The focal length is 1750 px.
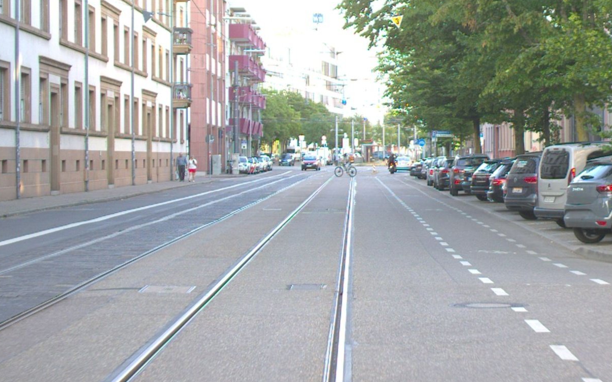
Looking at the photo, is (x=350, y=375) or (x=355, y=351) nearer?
(x=350, y=375)

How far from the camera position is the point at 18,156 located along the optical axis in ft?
175

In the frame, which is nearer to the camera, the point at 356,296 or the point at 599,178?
the point at 356,296

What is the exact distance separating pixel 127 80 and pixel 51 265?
176 feet

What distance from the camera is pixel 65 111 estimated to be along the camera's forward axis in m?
61.7

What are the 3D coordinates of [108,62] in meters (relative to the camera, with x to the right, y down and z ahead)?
(-8.05, -5.22, 71.71)

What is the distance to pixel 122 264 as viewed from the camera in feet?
78.8

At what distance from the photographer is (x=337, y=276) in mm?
21760

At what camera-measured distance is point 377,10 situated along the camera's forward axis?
6112 cm

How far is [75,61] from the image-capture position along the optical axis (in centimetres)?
6301

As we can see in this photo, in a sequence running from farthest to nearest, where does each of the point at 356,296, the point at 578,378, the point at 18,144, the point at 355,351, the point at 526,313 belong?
1. the point at 18,144
2. the point at 356,296
3. the point at 526,313
4. the point at 355,351
5. the point at 578,378

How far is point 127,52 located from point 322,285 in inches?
2289

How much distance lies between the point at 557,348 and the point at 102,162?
5749cm

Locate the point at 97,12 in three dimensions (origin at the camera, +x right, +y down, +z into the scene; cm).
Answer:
(-820, -699, 6902)

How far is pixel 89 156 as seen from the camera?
67198mm

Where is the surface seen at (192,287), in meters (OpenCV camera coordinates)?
(-1.29, 1.09, 20.01)

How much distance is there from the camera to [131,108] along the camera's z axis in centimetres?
7810

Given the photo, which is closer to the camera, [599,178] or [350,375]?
[350,375]

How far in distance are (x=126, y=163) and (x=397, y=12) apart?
862 inches

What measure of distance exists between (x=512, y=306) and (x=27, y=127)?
39.5m

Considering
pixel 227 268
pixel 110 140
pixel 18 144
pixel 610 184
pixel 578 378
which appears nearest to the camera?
pixel 578 378

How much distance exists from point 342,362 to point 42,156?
149 feet

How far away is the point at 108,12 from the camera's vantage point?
238 ft
